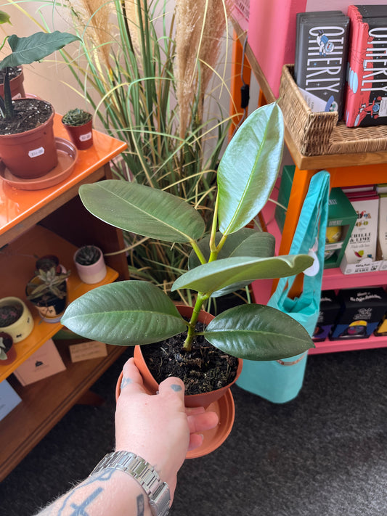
Prompt: The white ceramic pot @ column 91, row 270: less than 2700 millimetres from camera?
Options: Yes | No
Response: Yes

Prompt: The cardboard product box @ column 334, row 221: less than 800 millimetres from camera?
Options: No | Yes
Response: No

Prompt: Pixel column 89, row 156: less than 2000 millimetres from camera?
Options: No | Yes
Response: Yes

Prompt: Pixel column 56, row 64: less than 3000 millimetres from camera?
Options: No | Yes
Response: Yes

Prompt: Pixel column 319, row 226: less than 660 millimetres from camera?
Options: No | Yes
Response: No

Prompt: Pixel column 363, row 429: less than 2300 millimetres from camera?
Options: Yes | No
Response: Yes

